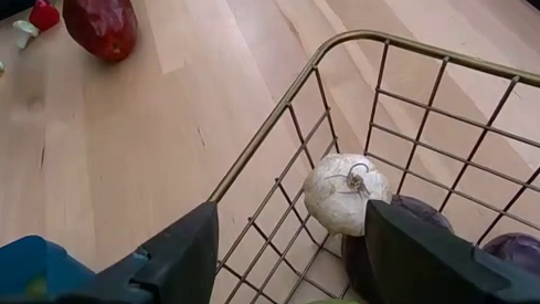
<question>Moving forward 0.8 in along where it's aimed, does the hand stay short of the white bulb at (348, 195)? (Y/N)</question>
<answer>Y.</answer>
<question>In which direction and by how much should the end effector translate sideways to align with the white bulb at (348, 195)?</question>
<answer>1.2 in to the right.</answer>
